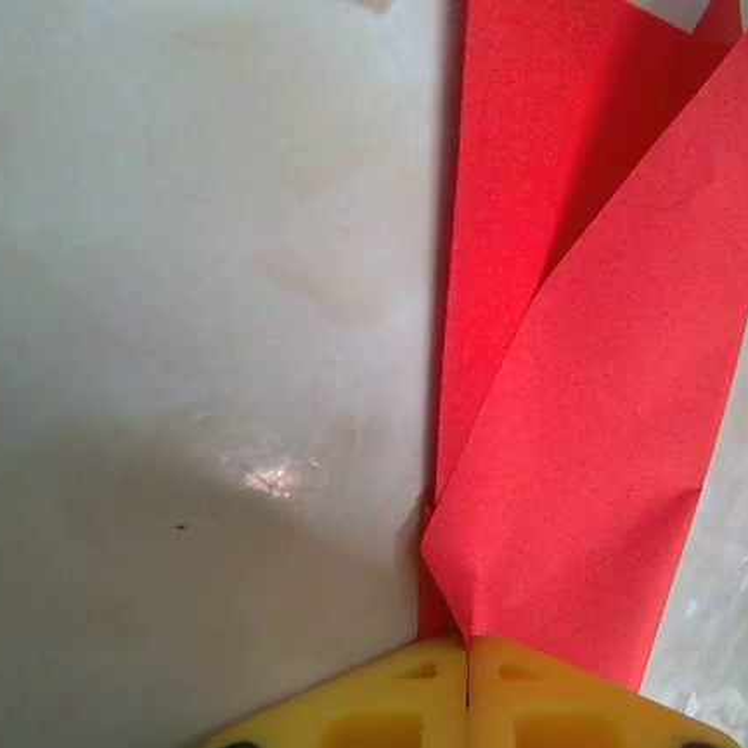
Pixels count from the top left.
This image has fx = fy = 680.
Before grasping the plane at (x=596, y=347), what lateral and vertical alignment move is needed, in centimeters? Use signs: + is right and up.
1.8, 3.9
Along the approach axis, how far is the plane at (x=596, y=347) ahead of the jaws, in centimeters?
2.3
